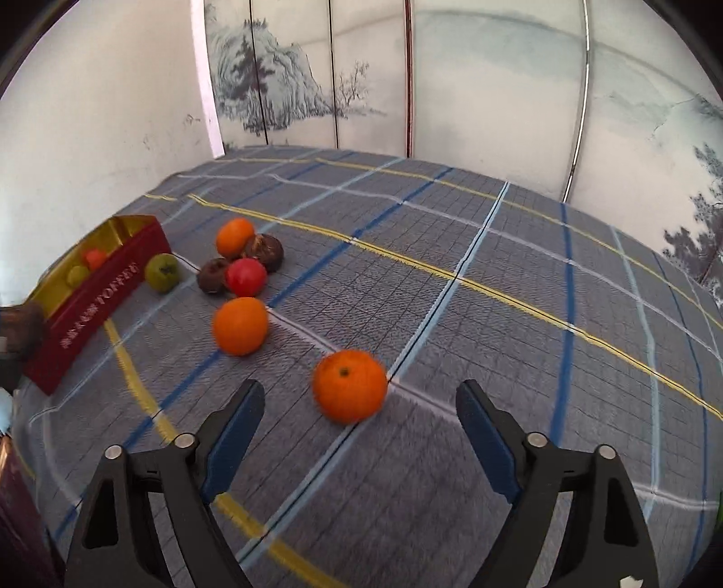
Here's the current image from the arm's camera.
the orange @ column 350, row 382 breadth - 3.6 cm
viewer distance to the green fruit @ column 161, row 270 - 20.3 cm
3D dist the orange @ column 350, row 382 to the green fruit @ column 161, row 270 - 20.3 cm
